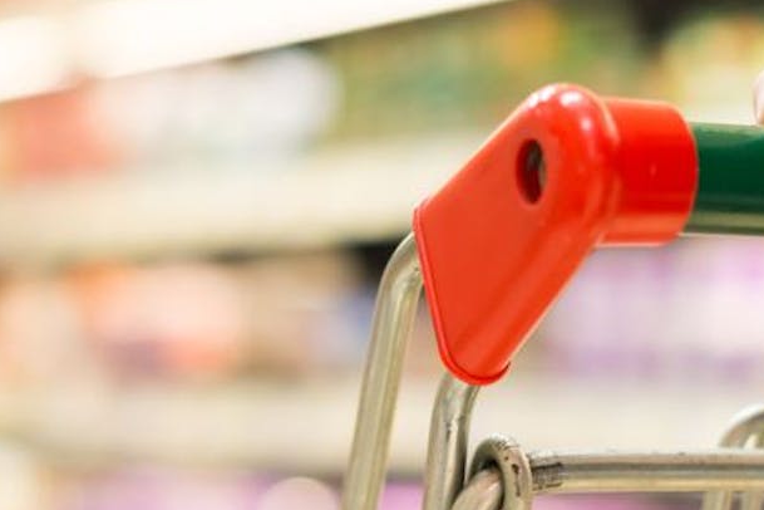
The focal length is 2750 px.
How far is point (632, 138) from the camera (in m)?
0.801
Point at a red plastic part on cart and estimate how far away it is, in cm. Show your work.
Location: (546, 215)
Edge pixels: (432, 323), (668, 106)
Size in pixels = √((668 - 432)² + (323 - 106)²) = 321 px
Real size ≈ 9.4 cm
Distance from the camera = focal length × real size / size in pixels = 2750 × 9.4 / 321 = 80.5 cm
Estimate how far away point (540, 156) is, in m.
0.813
